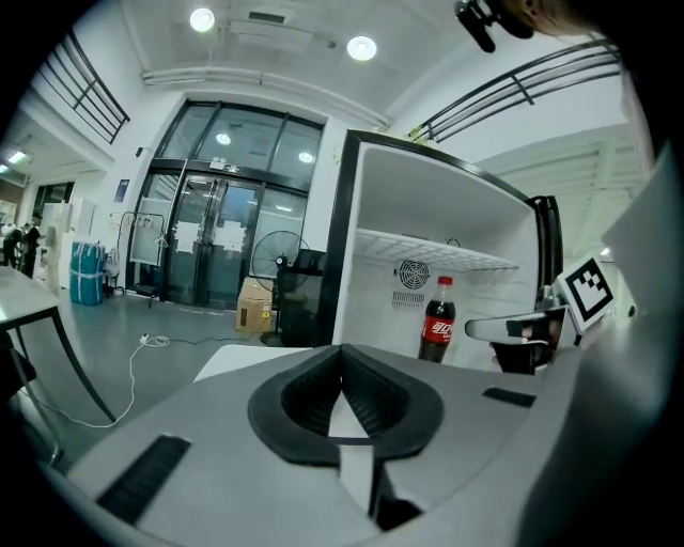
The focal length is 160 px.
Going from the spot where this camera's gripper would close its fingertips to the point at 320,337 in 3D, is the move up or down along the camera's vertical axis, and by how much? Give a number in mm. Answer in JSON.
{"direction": "down", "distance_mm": 23}

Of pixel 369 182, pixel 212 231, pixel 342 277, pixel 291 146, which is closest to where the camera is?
pixel 342 277

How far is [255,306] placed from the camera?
2167 mm

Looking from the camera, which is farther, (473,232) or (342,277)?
(473,232)

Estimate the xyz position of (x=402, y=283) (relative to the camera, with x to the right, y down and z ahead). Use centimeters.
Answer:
(15.3, 3.3, 39.3)

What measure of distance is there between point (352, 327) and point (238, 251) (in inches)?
120.28

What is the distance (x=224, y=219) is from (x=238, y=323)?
6.267 feet

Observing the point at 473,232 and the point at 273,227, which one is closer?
the point at 473,232

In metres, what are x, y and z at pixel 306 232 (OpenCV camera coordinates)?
(-0.662, -0.711, 2.905)

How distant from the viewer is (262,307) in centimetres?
221.1

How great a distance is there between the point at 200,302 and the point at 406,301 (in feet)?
11.558

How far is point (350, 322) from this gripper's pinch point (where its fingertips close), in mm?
283

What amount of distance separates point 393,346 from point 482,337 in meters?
0.259

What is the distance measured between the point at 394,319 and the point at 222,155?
3.953 metres

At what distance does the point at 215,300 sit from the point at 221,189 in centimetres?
211.5

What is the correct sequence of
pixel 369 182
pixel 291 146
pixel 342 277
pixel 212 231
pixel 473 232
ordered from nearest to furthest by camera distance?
pixel 342 277 → pixel 369 182 → pixel 473 232 → pixel 212 231 → pixel 291 146

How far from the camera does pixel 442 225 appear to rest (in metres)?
0.354

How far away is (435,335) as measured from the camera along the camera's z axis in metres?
0.280

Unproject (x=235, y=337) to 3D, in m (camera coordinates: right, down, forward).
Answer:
(-1.467, 0.922, 1.900)

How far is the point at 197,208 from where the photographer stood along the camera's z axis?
7.525 feet

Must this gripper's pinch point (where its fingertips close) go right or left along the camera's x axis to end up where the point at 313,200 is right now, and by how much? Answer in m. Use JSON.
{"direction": "left", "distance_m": 0.551}

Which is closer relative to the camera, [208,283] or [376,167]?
[376,167]

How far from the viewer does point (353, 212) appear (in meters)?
0.185

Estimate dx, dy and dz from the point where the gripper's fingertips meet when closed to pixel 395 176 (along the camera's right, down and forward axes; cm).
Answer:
(8.1, -20.8, 12.6)

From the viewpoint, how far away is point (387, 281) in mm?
395

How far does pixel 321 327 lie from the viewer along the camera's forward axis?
17.7cm

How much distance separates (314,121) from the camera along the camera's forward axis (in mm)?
2993
